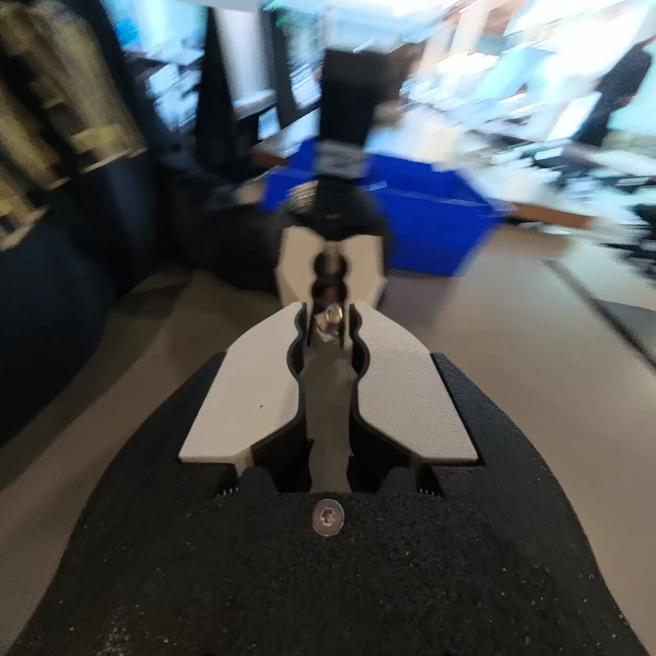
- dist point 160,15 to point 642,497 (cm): 531
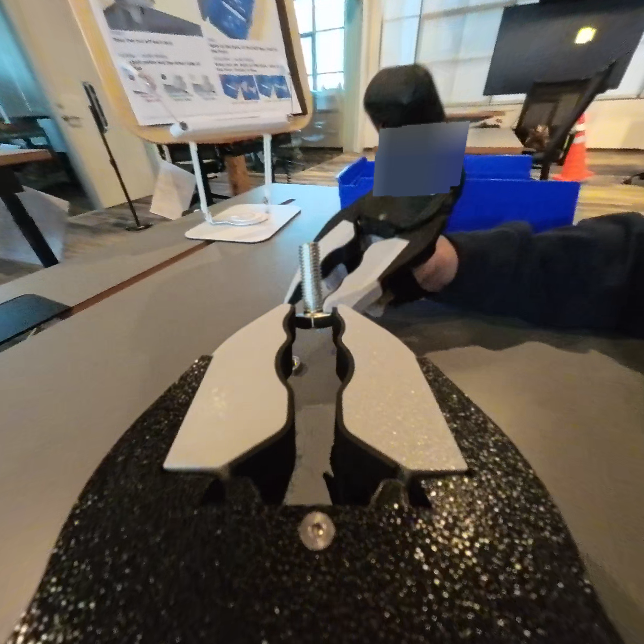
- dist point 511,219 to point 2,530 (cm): 52
